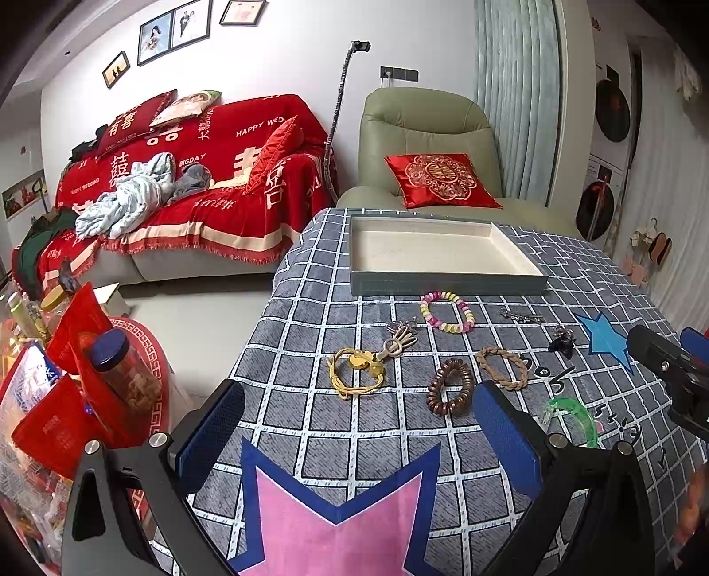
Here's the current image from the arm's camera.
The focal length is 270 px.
Input: checking depth order, the green armchair at [426, 133] or the red-draped sofa at [210, 223] nearer the camera?
a. the red-draped sofa
b. the green armchair
Output: a. the red-draped sofa
Input: Which object, point [204, 506] or point [508, 93], has more distance to the camera?
a. point [204, 506]
b. point [508, 93]
Output: b. point [508, 93]
Input: In terms of depth, which comes first from the camera: the red cushion at [441, 180] or point [497, 293]?
a. the red cushion at [441, 180]
b. point [497, 293]
Output: b. point [497, 293]
